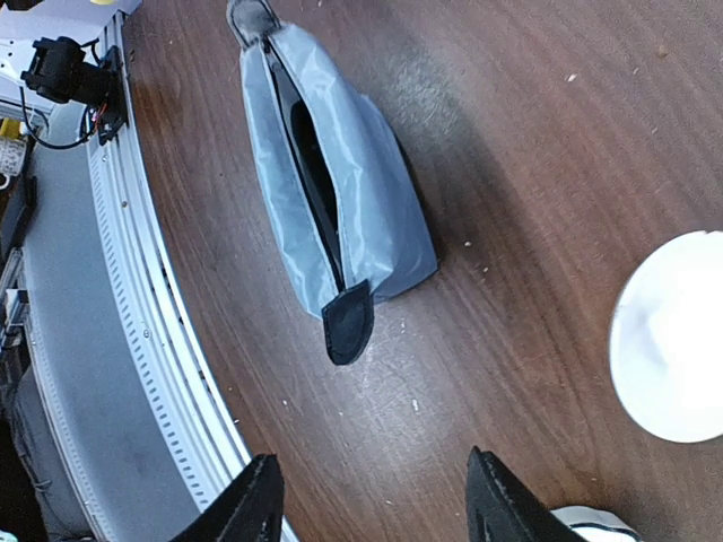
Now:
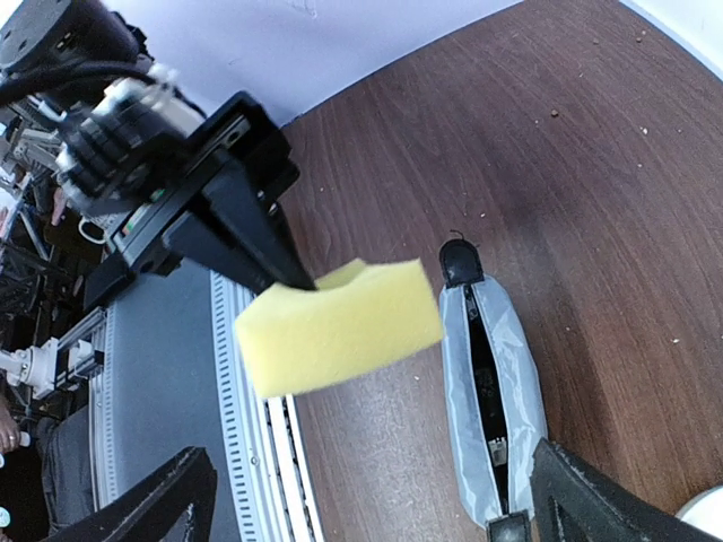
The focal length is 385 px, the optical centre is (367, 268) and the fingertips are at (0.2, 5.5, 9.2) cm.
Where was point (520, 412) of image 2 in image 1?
[343, 153]
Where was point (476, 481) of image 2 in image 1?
[300, 256]
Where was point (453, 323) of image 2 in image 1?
[254, 83]
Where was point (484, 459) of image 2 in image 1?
[308, 226]
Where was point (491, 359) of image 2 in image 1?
[305, 108]
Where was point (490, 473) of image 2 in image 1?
[319, 244]
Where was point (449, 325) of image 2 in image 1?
[249, 86]
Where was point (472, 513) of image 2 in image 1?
[304, 300]
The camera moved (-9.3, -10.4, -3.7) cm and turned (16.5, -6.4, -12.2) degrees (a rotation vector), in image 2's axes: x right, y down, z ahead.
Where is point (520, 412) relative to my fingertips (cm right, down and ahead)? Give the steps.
In image 1: (343, 153)
Lens distortion: too large to triangulate
Estimated depth ≈ 24.6 cm
Right of the camera ≈ 11.0 cm
Down from the camera ≈ 10.2 cm
From the fingertips = (right, down, depth) - fingertips = (11.0, 10.2, 24.6) - (0.2, 5.5, 9.2) = (10.8, 4.7, 15.4) cm
Between the fingers? no
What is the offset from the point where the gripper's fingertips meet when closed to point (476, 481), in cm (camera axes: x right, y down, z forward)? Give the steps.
In image 1: (300, 256)
Lens distortion: too large to triangulate
Estimated depth ≈ 23.5 cm
Right of the camera ≈ 7.7 cm
Down from the camera ≈ 15.0 cm
From the fingertips = (right, down, depth) - fingertips = (7.7, 15.0, 23.5) - (0.2, 5.5, 9.2) = (7.5, 9.5, 14.3) cm
Between the fingers? no
